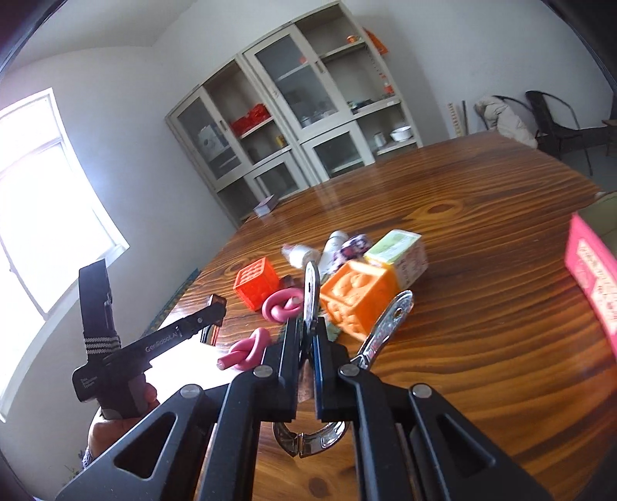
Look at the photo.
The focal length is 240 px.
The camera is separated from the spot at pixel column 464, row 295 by 194 mm.
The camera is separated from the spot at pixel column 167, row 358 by 375 mm.
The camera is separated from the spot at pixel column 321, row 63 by 1154 mm.
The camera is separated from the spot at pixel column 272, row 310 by 297 mm.
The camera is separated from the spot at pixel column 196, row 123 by 1606 mm.
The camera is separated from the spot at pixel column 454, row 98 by 1295 mm.
